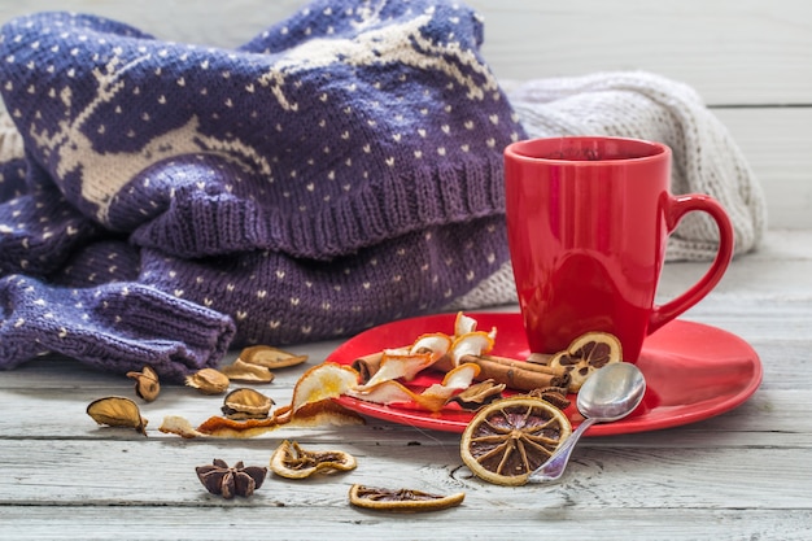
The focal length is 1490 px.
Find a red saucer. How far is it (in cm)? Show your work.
Position in the image: (666, 367)
Endpoints: (327, 360), (759, 379)
Size in the image = √((759 - 327)² + (379 - 360)²) = 432 px
Actual size ≈ 21.5 cm
Depth = focal length · actual size / size in the image = 1490 · 21.5 / 432 = 74.2 cm
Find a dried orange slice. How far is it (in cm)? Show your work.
Position in the image: (401, 500)
Endpoints: (350, 496), (461, 502)
Size in the image = √((461 - 350)² + (502 - 496)²) = 111 px
Actual size ≈ 4.7 cm
Depth = focal length · actual size / size in the image = 1490 · 4.7 / 111 = 63.1 cm
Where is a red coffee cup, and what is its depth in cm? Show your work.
Position in the image: (598, 238)
Endpoints: (564, 139), (634, 360)
Size in the image = √((634 - 564)² + (360 - 139)²) = 232 px
Actual size ≈ 11.2 cm
Depth = focal length · actual size / size in the image = 1490 · 11.2 / 232 = 71.9 cm
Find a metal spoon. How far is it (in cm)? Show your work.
Position in the image: (597, 409)
Endpoints: (536, 481), (636, 366)
Size in the image = √((636 - 536)² + (481 - 366)²) = 152 px
Actual size ≈ 7.0 cm
Depth = focal length · actual size / size in the image = 1490 · 7.0 / 152 = 68.6 cm
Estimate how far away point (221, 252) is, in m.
0.84
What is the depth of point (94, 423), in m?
0.73
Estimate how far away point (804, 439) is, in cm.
69.6
